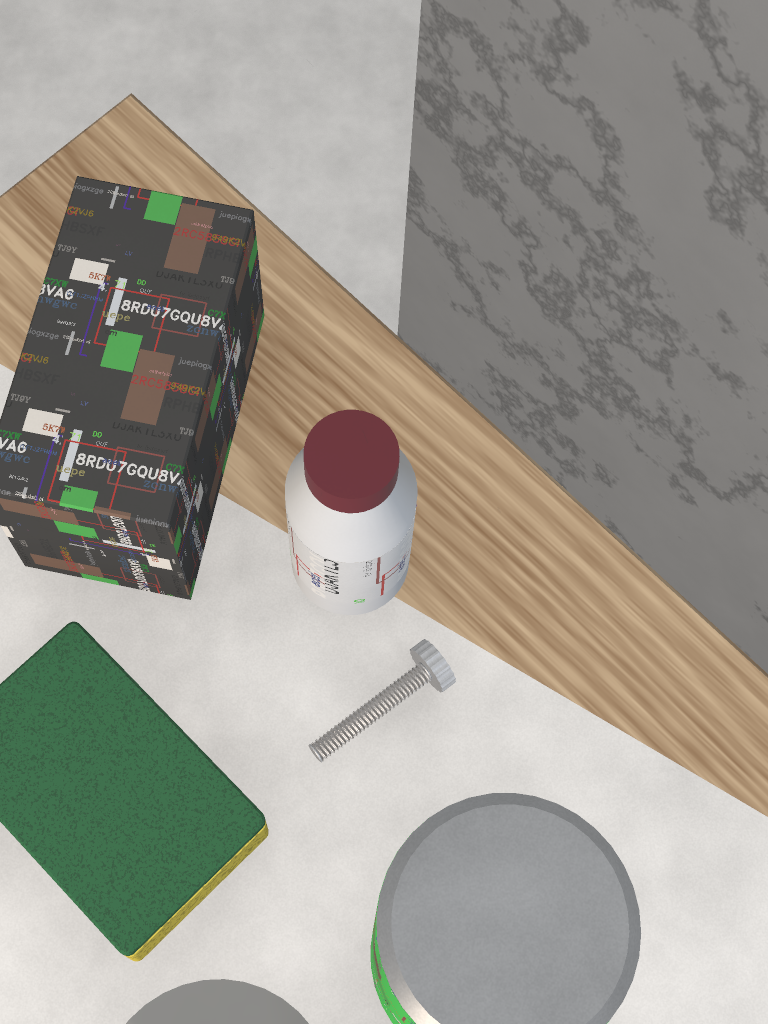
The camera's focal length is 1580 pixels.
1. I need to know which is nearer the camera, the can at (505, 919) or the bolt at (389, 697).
The can.
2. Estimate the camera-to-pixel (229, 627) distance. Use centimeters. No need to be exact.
58 cm.
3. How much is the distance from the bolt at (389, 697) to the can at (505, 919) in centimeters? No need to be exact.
13 cm.
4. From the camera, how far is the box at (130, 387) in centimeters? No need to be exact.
52 cm.
